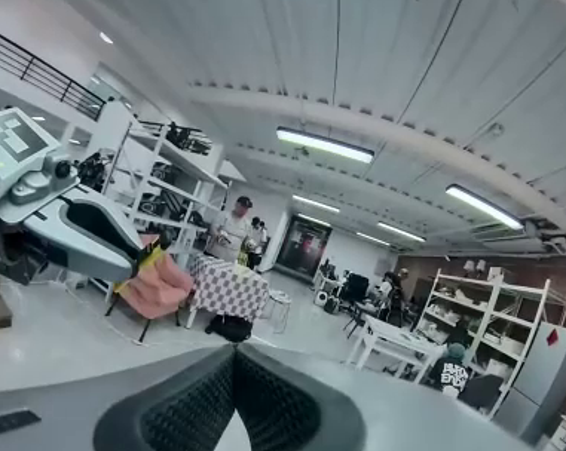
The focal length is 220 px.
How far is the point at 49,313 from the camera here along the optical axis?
72.37 inches

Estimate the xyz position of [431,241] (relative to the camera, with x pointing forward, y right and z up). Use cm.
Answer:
(831.3, 581.5, -57.9)

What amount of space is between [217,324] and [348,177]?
5161 mm

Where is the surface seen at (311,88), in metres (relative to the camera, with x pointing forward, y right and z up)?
(3.403, 0.533, 2.228)

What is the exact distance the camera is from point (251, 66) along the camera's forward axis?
10.481 feet

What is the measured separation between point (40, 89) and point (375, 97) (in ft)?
42.896

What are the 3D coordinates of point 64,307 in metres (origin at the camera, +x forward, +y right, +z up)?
(2.123, -3.022, -1.206)

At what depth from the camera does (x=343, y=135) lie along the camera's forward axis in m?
4.401

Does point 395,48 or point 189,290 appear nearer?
point 395,48

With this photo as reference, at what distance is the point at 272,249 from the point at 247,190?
2569 millimetres

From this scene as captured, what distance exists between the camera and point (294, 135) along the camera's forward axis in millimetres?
4032

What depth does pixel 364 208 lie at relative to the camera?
27.405 feet

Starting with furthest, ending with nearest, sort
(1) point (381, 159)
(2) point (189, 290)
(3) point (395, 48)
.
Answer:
(1) point (381, 159) > (2) point (189, 290) > (3) point (395, 48)

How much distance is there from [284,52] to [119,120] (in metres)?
11.161

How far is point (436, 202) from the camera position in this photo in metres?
5.821

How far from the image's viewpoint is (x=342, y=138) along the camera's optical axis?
179.59 inches

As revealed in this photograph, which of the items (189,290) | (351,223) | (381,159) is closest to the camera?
(189,290)

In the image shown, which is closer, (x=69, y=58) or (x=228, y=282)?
(x=228, y=282)

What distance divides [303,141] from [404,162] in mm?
2236

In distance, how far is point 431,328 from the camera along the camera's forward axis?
6489 mm

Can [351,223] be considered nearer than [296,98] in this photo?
No

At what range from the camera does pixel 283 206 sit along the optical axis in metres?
8.655

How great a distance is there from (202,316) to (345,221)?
251.48 inches
